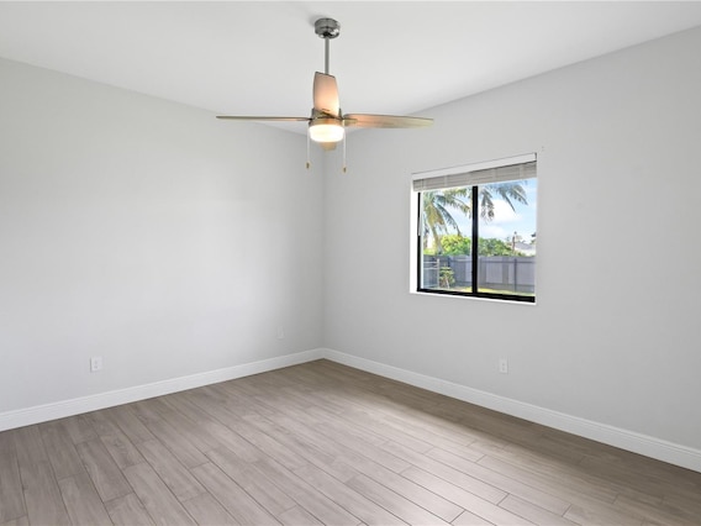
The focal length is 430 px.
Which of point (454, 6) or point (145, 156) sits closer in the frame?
point (454, 6)

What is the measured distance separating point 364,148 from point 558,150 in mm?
2074

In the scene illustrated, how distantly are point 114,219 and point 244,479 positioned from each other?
7.77 ft

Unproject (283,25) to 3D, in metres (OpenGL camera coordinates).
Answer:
(-0.41, 1.45, -2.63)

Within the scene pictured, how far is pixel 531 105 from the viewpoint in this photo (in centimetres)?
324

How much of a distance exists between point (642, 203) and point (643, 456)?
5.33 ft

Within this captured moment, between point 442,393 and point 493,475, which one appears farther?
point 442,393

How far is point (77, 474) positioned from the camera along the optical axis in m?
2.57

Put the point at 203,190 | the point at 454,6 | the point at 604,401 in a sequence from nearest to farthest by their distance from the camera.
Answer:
the point at 454,6 → the point at 604,401 → the point at 203,190

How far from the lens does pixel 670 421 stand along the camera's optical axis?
8.59 feet

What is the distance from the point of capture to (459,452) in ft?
9.16

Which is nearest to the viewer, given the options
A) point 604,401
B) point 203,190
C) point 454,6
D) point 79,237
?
point 454,6

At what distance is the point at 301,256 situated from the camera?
496 cm

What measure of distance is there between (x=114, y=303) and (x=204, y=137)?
170 centimetres

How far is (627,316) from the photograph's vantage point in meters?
2.79

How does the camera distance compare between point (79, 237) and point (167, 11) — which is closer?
point (167, 11)

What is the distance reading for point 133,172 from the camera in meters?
3.71

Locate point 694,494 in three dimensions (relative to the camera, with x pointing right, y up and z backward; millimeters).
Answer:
(1881, -1266, -2292)

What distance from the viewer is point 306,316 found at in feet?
16.5

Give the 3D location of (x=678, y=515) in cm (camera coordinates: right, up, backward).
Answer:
(166, -128, -213)

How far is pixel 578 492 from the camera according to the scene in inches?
91.9

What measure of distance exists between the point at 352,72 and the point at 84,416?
3.35m

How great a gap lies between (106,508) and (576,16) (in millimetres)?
3733
